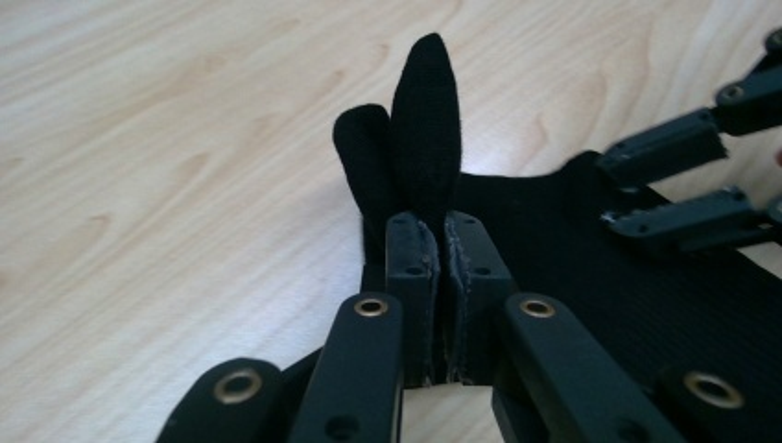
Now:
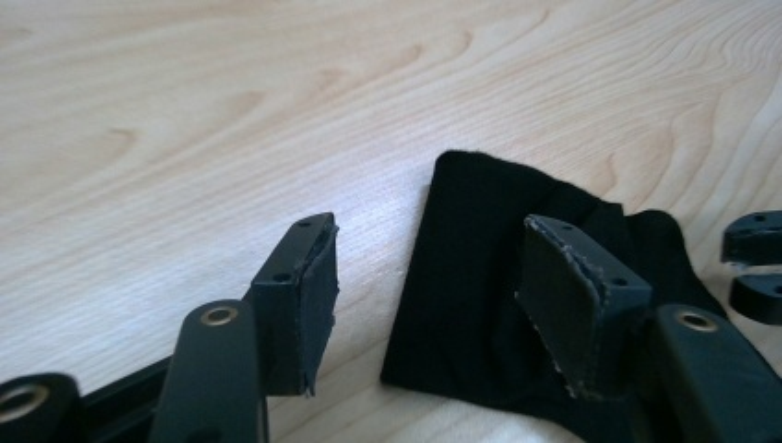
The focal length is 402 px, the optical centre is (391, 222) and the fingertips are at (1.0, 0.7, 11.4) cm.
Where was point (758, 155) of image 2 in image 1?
[703, 69]
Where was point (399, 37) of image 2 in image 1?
[321, 69]
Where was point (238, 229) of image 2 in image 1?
[200, 272]
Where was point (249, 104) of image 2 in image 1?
[198, 165]
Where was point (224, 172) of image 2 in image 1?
[183, 228]
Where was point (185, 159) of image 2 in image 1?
[150, 226]
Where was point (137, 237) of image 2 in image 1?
[119, 299]
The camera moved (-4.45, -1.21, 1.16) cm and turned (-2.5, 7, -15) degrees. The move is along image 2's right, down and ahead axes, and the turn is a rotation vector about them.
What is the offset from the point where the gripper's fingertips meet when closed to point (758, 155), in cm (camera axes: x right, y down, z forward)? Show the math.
Same point in image 1: (703, 69)
Lens distortion: small
With the camera's turn undone = (703, 69) rotated by (2.5, -7, 15) degrees = (662, 137)
Parallax in x = 662 - 758 = -96 px
Pixels from centre = 662 - 391 = 271 px
Depth = (focal length * move right - pixels from centre * move ahead) / parallax = (402 * (-4.45) - 271 * 1.16) / (-96) = (-1788.9 - 314.36) / (-96) = -2103.26 / (-96) = 21.9 cm
Right of the camera: about 20.2 cm
Down from the camera: about -3.6 cm
From the fingertips = (right, down, depth) - fingertips = (20.2, -3.6, 21.9) - (1.0, 0.7, 11.4) = (19.2, -4.3, 10.5) cm
Is that point where the fingertips would close? no
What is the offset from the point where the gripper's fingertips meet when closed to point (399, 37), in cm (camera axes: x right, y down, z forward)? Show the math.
Same point in image 1: (321, 69)
Lens distortion: small
With the camera's turn undone = (321, 69) rotated by (2.5, -7, 15) degrees = (315, 25)
Parallax in x = 315 - 399 = -84 px
Pixels from centre = 315 - 391 = -76 px
Depth = (focal length * move right - pixels from centre * move ahead) / parallax = (402 * (-4.45) - (-76) * 1.16) / (-84) = (-1788.9 - (-88.16)) / (-84) = -1700.74 / (-84) = 20.2 cm
Right of the camera = (x - centre x) * depth / focal length = (399 - 391) * 20.2 / 402 = 0.4 cm
Down from the camera = (y - centre y) * depth / focal length = (37 - 222) * 20.2 / 402 = -9.3 cm
From the fingertips = (right, down, depth) - fingertips = (0.4, -9.3, 20.2) - (1.0, 0.7, 11.4) = (-0.6, -10.0, 8.8) cm
Is that point where the fingertips would close? no
